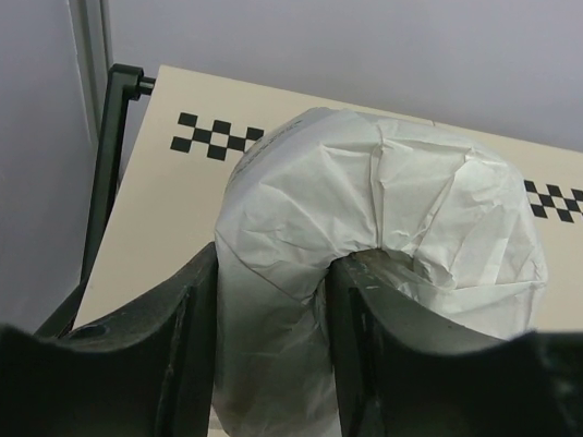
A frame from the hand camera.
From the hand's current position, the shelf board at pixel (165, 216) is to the left.
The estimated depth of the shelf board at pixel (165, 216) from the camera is 25 cm.
